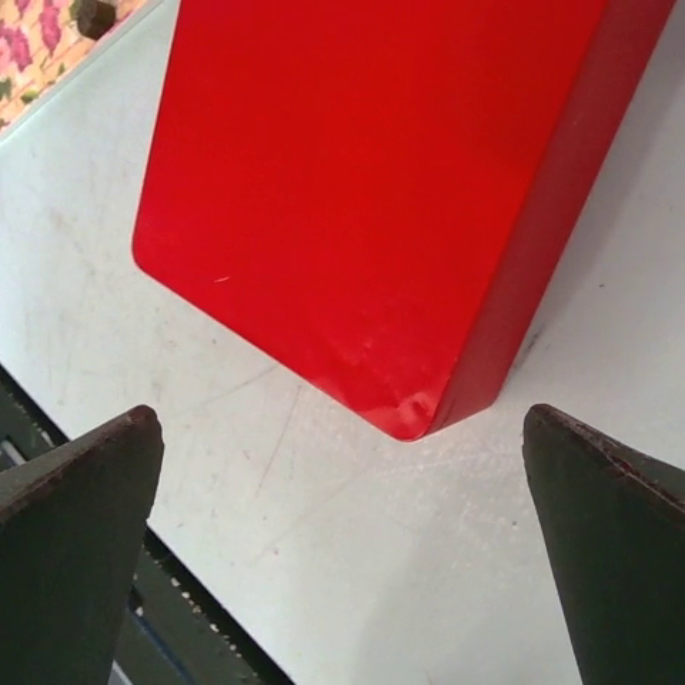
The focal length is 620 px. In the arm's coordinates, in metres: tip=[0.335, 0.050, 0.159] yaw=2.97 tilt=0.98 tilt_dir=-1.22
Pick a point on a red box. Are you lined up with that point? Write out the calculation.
Red box: at (384, 132)
Going straight down, the gripper lands at: (549, 358)
Gap right in the image ≈ -0.039 m
Gap up in the image ≈ 0.090 m
Image right, in the arm's axes = (cos(yaw), sin(yaw)) = (cos(2.97), sin(2.97)) = (-0.985, 0.171)
Image up, in the arm's axes = (-sin(yaw), cos(yaw)) = (-0.171, -0.985)
Move = gap right · image right + gap up · image up = -0.039 · (-0.985, 0.171) + 0.090 · (-0.171, -0.985) = (0.023, -0.095) m
Target = tip + move = (0.335, 0.050) + (0.023, -0.095) = (0.358, -0.045) m
Distance to move = √(0.023² + (-0.095)²) = 0.098 m
Lined up (within 0.02 m)? 0.098 ≥ 0.02, so no
